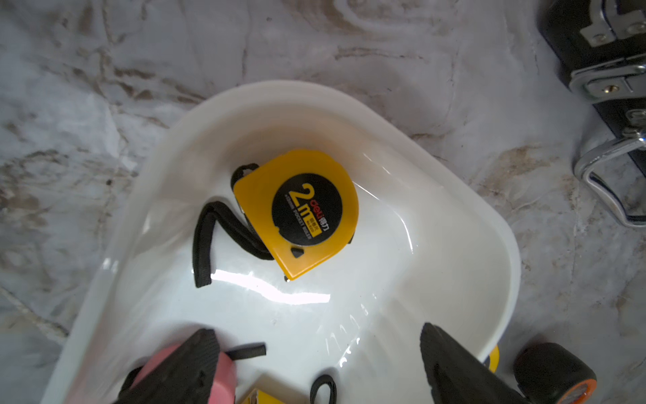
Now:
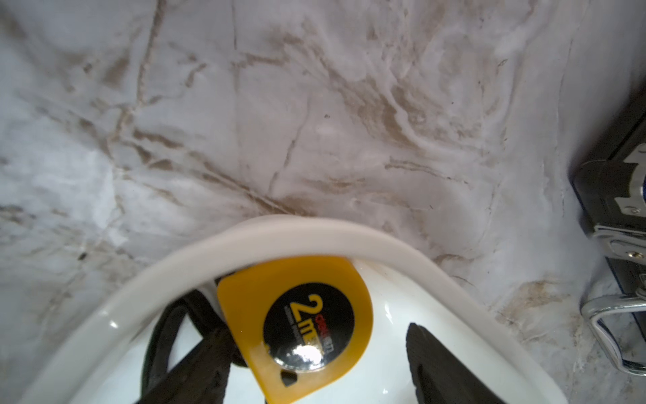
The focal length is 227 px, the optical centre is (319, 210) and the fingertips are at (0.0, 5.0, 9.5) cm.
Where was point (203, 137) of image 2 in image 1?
[168, 64]
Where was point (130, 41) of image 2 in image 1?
out of view
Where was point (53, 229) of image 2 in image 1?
[82, 164]
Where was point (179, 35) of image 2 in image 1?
out of view
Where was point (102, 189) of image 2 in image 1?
[106, 125]
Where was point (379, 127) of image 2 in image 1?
[321, 18]
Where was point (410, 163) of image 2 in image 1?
[359, 48]
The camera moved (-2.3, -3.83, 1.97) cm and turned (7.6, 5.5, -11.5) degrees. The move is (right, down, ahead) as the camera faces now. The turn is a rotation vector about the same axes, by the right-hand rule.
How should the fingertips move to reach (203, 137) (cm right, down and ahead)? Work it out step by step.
In image 1: (168, 64)
Lens distortion: small
With the camera's turn undone = (168, 64) rotated by (-7.6, -5.5, 11.5) degrees = (178, 68)
Parallax in y = 68 - 137 = -69 px
Pixels from centre = 68 - 210 = -142 px
Depth = (focal length · move down - pixels from centre · move ahead) / parallax = (227 · (-3.83) - (-142) · 1.97) / (-69) = (-869.41 - (-279.74)) / (-69) = -589.67 / (-69) = 8.5 cm
Right of the camera = (x - centre x) · depth / focal length = (203 - 319) · 8.5 / 227 = -4.3 cm
Down from the camera = (y - centre y) · depth / focal length = (137 - 210) · 8.5 / 227 = -2.7 cm
Offset = (right, down, depth) - fingertips = (-4.3, -2.7, 8.5) - (0.0, 5.0, 9.5) = (-4.3, -7.7, -1.0) cm
Between the fingers? no
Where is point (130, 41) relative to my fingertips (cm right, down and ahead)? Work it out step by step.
In image 1: out of view, so can't triangulate
Depth ≈ 8.0 cm
Right of the camera ≈ -6.7 cm
Down from the camera ≈ -5.6 cm
Offset = (right, down, depth) - fingertips = (-6.7, -5.6, 8.0) - (0.0, 5.0, 9.5) = (-6.7, -10.6, -1.5) cm
Between the fingers? no
